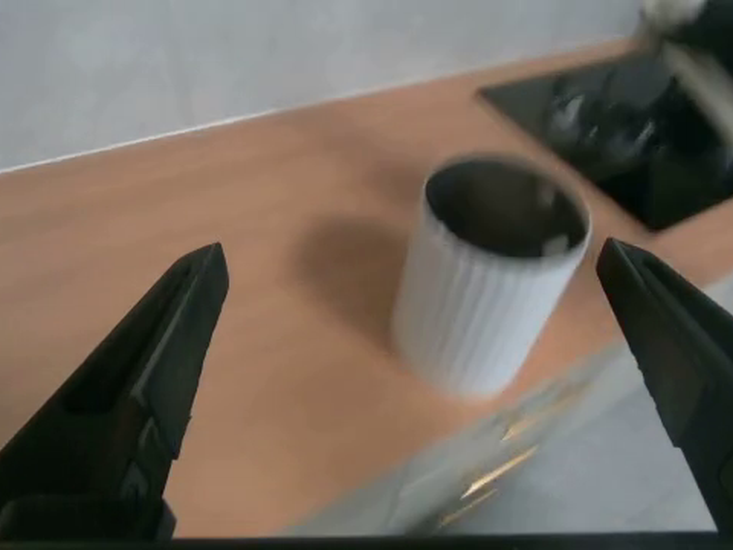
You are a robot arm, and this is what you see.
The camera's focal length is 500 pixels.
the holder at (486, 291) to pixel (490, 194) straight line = 13.0 cm
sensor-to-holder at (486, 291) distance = 38.1 cm
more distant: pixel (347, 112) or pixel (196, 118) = Pixel (347, 112)
